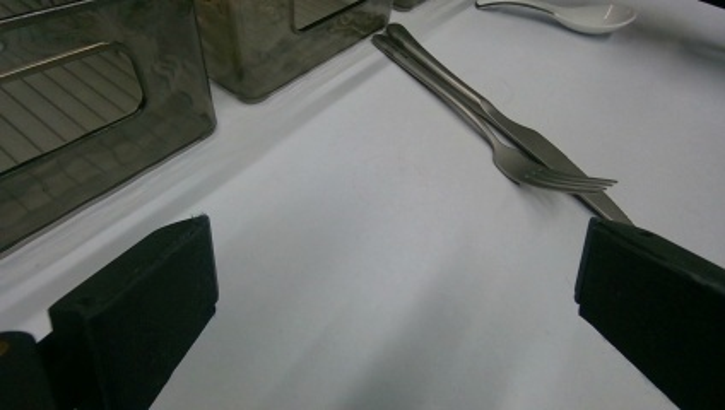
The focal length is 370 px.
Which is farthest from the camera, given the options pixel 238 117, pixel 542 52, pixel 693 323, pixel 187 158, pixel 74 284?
pixel 542 52

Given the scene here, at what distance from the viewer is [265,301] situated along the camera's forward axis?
149 mm

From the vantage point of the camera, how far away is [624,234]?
0.074 metres

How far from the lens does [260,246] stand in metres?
0.164

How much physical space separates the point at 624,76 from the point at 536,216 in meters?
0.194

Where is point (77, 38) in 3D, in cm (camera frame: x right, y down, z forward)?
(-9.7, -5.7, 12.6)

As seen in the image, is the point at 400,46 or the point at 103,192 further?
the point at 400,46

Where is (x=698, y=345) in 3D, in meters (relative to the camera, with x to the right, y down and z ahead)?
(0.055, 0.023, 0.061)

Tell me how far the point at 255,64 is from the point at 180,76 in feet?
0.153

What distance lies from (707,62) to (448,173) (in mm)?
306

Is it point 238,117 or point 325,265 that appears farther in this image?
point 238,117

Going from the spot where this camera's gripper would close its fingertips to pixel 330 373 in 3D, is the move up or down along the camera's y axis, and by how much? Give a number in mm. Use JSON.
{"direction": "down", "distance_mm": 54}

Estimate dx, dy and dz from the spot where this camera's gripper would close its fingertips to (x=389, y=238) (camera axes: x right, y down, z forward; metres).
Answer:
(0.003, 0.008, 0.061)

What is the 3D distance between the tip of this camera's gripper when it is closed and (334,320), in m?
0.055

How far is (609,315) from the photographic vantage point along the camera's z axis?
0.248 ft

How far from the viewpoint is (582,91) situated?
0.275 meters

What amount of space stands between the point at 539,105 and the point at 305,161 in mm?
171

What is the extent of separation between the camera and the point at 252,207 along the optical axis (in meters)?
0.176

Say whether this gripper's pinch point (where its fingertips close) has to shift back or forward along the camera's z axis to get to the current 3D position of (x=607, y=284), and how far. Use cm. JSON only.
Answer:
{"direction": "back", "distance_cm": 3.8}

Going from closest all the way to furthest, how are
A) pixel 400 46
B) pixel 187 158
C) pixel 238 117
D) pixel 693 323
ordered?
1. pixel 693 323
2. pixel 187 158
3. pixel 238 117
4. pixel 400 46

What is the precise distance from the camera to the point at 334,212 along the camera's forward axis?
0.590 ft

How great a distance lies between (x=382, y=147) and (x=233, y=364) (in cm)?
13.3

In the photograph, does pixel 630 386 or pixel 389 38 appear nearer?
pixel 630 386

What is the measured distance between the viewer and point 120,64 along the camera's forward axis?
0.465 feet

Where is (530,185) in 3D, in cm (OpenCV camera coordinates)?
(9.4, -1.1, 20.7)

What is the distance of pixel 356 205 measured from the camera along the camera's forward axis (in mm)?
184
